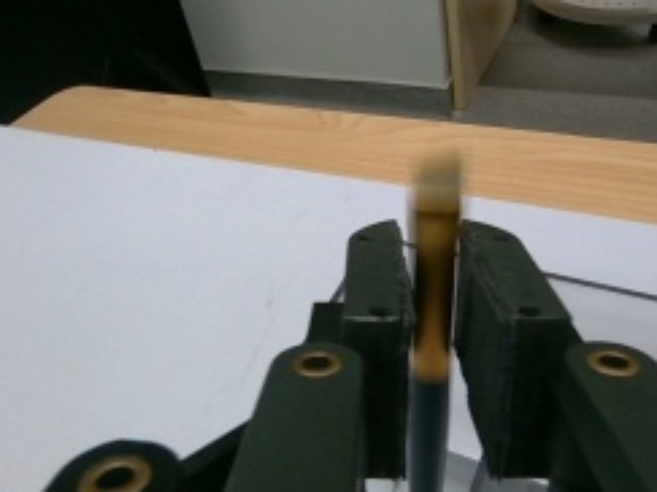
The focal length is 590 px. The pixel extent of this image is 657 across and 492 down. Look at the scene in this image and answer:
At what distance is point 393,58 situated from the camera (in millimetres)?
1458

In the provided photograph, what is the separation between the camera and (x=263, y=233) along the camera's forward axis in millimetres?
319

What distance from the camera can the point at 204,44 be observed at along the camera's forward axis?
1.691 meters

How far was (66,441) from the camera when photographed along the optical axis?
0.247 meters

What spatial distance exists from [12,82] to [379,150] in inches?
49.74

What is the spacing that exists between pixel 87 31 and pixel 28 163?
114.5 cm

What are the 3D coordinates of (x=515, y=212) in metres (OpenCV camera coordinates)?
(0.094, -0.017, 0.289)

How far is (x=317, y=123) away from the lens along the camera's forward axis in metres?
0.428

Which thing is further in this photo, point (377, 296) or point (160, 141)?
point (160, 141)

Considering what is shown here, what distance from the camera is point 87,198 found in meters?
0.379

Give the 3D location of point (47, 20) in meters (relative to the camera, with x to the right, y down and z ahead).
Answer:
(-0.632, -0.513, 1.371)

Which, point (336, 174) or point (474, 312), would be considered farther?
point (336, 174)

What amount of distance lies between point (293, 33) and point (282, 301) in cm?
138.4

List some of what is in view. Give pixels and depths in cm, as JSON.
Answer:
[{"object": "blurred pen", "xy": [431, 304], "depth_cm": 9.7}]

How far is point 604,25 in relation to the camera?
1662 millimetres

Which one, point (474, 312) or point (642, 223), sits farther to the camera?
point (642, 223)

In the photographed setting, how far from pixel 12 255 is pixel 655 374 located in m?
0.358

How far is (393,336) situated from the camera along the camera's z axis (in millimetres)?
76
